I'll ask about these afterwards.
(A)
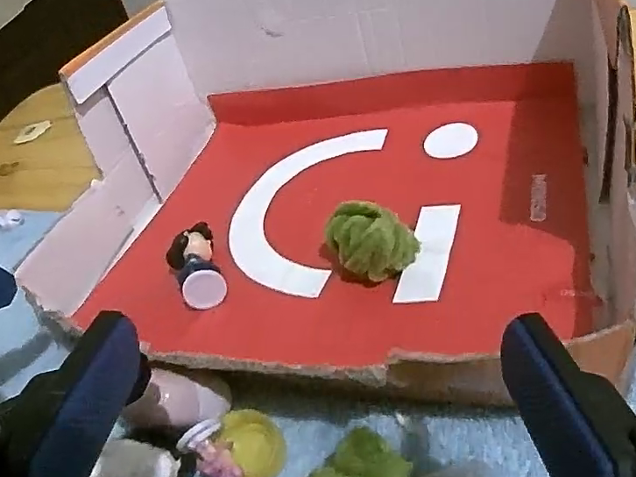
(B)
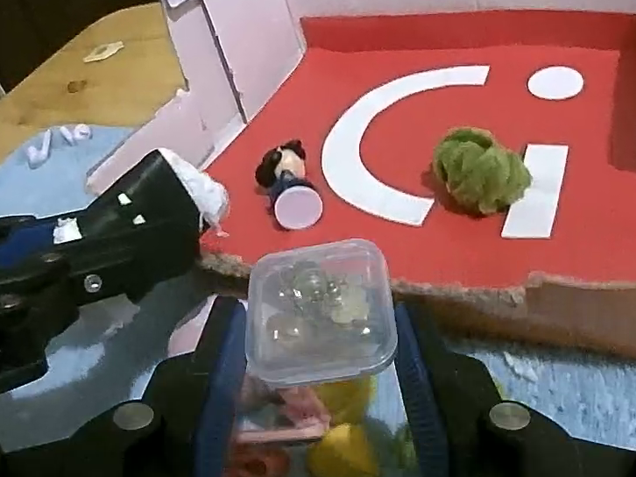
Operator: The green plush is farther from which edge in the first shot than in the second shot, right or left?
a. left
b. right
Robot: b
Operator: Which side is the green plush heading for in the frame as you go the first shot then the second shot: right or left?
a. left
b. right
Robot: b
